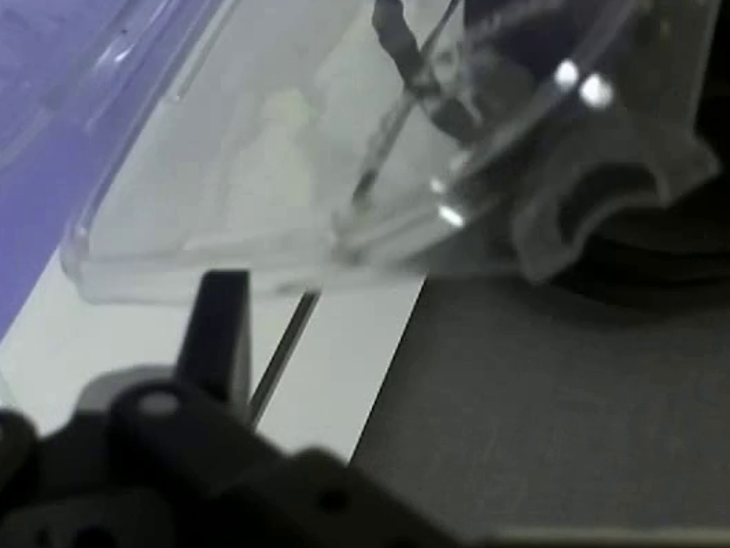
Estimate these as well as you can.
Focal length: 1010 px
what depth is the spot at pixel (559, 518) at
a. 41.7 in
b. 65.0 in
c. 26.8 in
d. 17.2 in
c
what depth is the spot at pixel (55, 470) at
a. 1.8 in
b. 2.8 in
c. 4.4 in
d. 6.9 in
c
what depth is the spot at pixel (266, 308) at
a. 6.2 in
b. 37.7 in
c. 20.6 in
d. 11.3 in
c
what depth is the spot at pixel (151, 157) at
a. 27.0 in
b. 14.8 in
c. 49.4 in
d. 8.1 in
b
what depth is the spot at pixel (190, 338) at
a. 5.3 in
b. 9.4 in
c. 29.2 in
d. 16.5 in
a
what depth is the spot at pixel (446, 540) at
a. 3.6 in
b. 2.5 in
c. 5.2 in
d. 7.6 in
a
